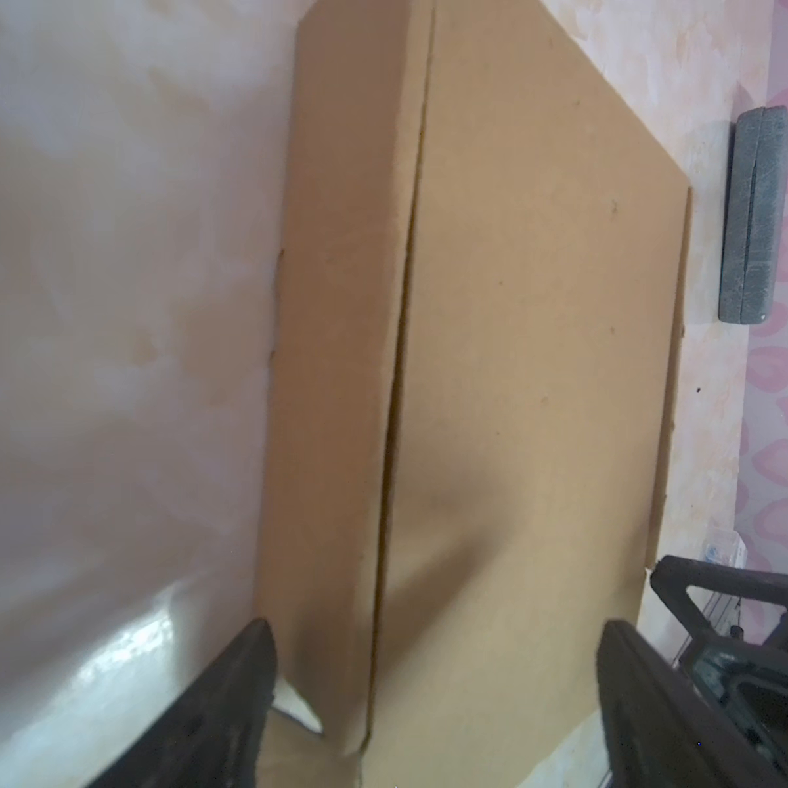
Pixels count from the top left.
Measured against the cardboard seen at (488, 195), the grey block seen at (764, 127) falls to the right in the image.
Gripper direction (vertical, image) to get closer to the grey block seen at (764, 127): up.
toward the cardboard seen at (488, 195), the camera-relative depth direction for the grey block seen at (764, 127): closer
